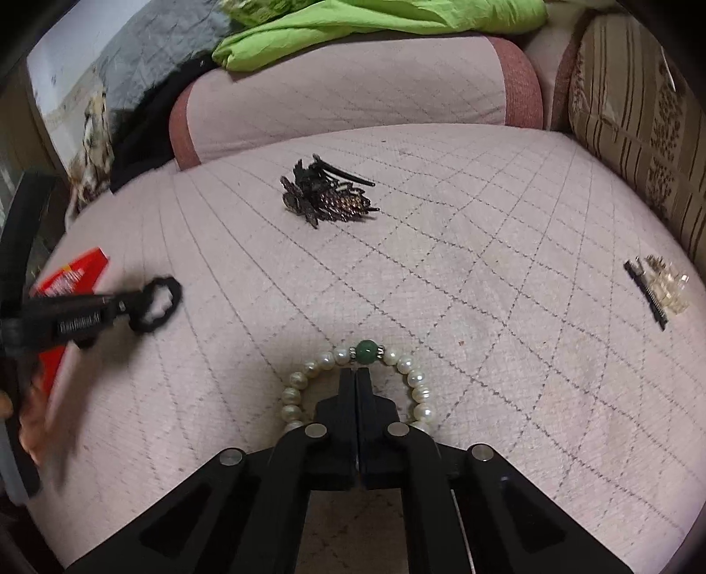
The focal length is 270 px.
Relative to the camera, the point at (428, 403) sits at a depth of 11.7cm.
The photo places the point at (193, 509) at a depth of 4.7cm.
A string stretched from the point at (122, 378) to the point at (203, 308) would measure 9.5cm.
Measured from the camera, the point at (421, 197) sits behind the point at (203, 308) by 3.2cm.
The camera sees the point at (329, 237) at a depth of 20.5cm.
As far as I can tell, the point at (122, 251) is 28.1cm from the camera.
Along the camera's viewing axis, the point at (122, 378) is 15.4cm out.
